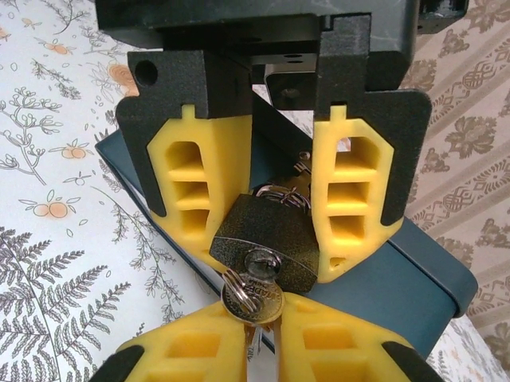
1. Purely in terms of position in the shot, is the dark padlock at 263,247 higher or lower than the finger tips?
Higher.
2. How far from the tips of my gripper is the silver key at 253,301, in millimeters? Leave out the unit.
16
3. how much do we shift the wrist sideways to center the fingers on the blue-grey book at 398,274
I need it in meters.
right 0.056
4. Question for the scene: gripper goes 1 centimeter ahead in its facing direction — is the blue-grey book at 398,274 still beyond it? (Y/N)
Y.
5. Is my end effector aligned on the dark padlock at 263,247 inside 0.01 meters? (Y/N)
N.
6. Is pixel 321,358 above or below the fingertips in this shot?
Below.
